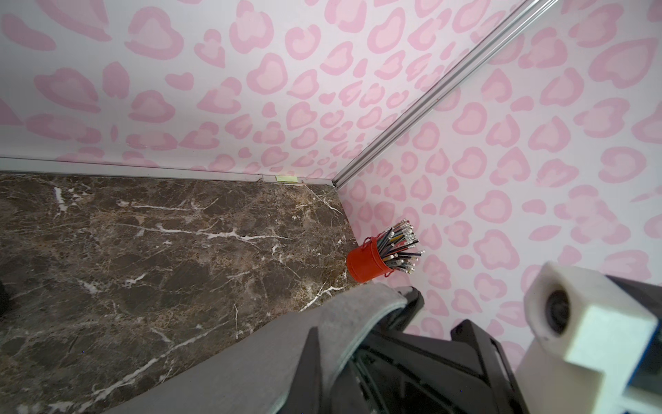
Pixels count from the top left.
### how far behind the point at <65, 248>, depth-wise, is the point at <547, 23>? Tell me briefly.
Around 0.140 m deeper.

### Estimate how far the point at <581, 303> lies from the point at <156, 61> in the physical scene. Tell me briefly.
It comes to 0.456 m.

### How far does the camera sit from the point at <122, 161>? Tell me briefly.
About 0.428 m from the camera.

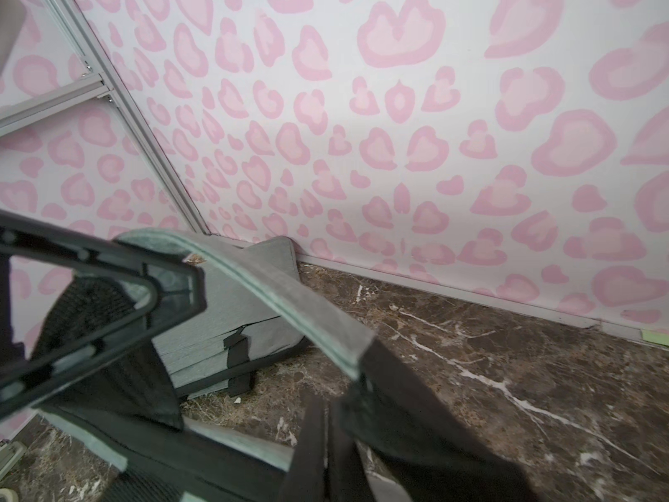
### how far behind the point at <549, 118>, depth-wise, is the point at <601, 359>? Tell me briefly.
Around 0.072 m deeper.

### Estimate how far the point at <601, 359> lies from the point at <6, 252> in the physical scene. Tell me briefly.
It comes to 0.568 m.

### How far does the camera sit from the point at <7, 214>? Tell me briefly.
About 0.068 m from the camera.

